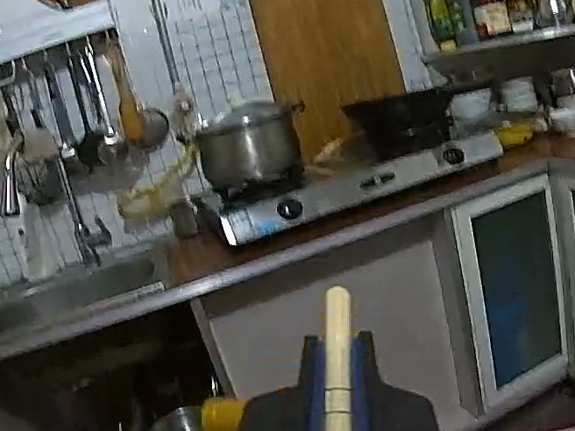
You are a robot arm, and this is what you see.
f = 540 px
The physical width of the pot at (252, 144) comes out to 234 mm.
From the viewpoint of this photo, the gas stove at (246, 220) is 1115 mm away.
